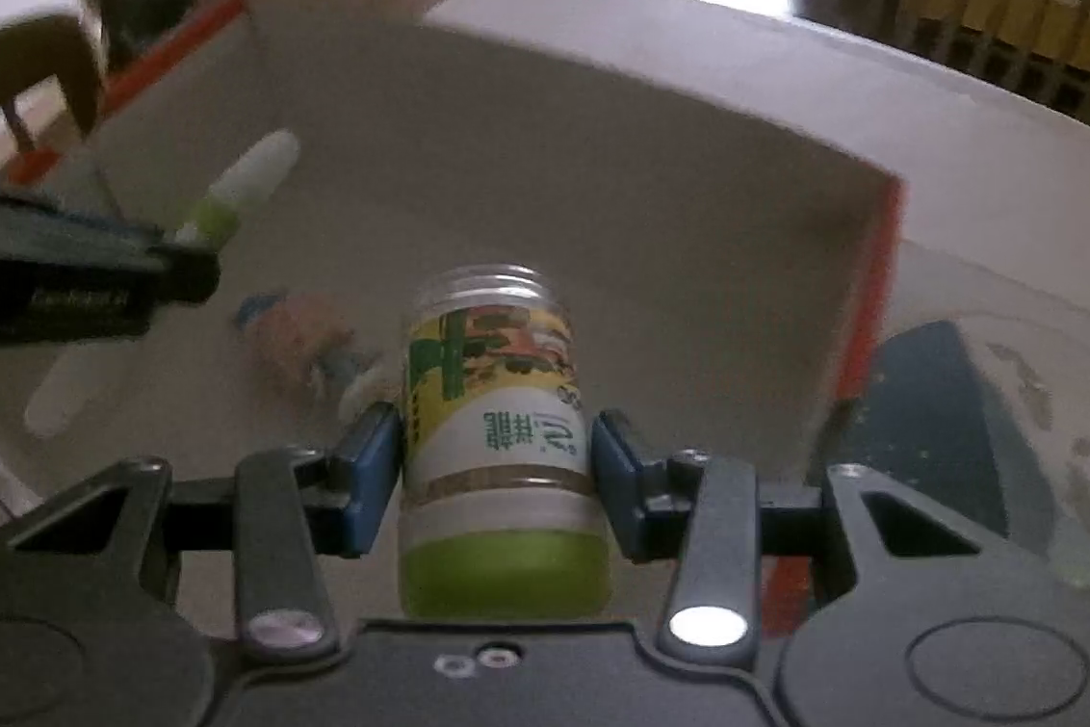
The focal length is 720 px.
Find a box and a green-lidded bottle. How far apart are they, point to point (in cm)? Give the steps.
Box: at (715, 251), depth ~ 26.1 cm
Green-lidded bottle: at (502, 530), depth ~ 11.0 cm
Difference in the image plane ~ 9.3 cm
Depth difference = 26.1 - 11.0 = 15.1 cm
Distance = sqrt(difference in the image plane**2 + depth difference**2) = sqrt(9.3**2 + 15.1**2) = 17.7 cm
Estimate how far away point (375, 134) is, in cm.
31.8
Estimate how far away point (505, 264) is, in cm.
31.0
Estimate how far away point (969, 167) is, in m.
0.349
